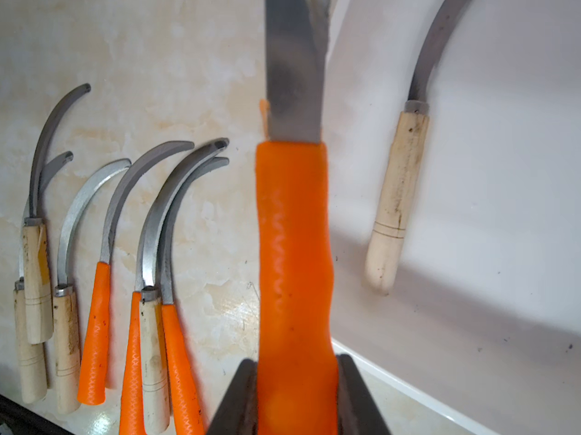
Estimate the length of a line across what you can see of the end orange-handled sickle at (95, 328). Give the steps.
True span ≈ 14.7 cm
Edge pixels: (90, 404), (100, 261)
Span in the image = √((100 − 90)² + (404 − 261)²) = 143 px
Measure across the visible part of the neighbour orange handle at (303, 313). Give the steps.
True span ≈ 1.7 cm
Edge pixels: (260, 313), (329, 313)
Span in the image = 329 − 260 = 69 px
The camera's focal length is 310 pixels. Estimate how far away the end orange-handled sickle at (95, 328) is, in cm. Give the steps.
Distance from the camera = focal length × true span / span in the image = 310 × 14.7 / 143 = 31.9 cm
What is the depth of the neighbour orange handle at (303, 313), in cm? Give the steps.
Distance from the camera = focal length × true span / span in the image = 310 × 1.7 / 69 = 7.6 cm
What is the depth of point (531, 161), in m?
0.215
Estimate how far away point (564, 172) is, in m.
0.210
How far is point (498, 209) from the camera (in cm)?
22.4
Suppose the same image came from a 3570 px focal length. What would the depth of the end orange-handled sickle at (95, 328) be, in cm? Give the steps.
Distance from the camera = focal length × true span / span in the image = 3570 × 14.7 / 143 = 367.0 cm
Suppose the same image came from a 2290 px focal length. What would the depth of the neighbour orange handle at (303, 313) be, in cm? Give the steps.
Distance from the camera = focal length × true span / span in the image = 2290 × 1.7 / 69 = 56.4 cm
